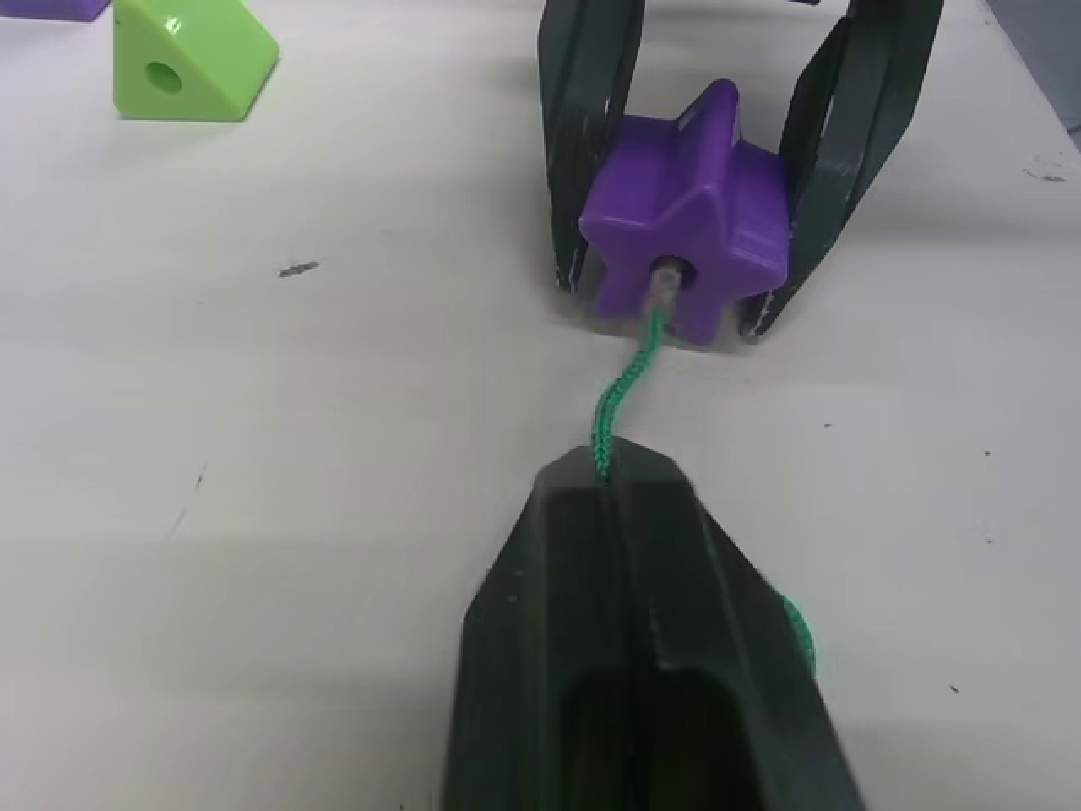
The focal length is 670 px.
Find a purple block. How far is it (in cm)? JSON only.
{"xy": [684, 190], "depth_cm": 9.6}
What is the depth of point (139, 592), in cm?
9.5
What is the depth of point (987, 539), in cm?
9.9
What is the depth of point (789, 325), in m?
0.122
